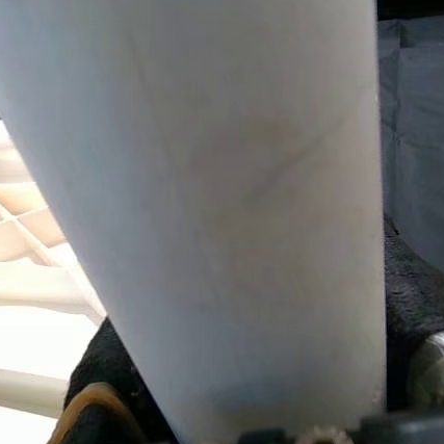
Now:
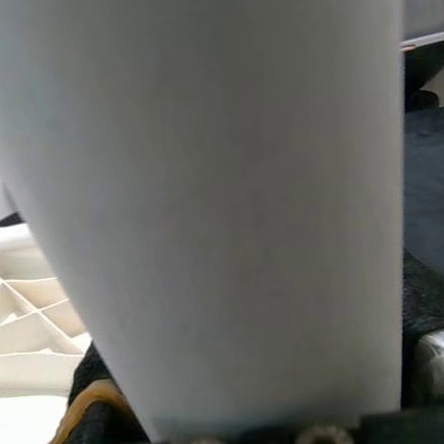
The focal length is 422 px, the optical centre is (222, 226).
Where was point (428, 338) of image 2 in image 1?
moved
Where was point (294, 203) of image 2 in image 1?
out of view
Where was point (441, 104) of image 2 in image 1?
out of view
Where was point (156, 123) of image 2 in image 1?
out of view
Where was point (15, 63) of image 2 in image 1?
out of view
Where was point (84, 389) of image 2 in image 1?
on the gripper
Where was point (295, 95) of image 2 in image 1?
out of view
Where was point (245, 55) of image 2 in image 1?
out of view
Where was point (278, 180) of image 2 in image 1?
out of view
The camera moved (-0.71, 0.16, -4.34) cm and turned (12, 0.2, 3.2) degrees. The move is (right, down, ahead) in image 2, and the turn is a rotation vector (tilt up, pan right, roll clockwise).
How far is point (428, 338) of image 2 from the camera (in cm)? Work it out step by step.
Same point in image 1: it moved, so can't triangulate
Estimated depth ~ 6.7 cm
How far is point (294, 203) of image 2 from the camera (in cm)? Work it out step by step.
Same point in image 1: out of view, so can't triangulate
Estimated depth ~ 5.2 cm
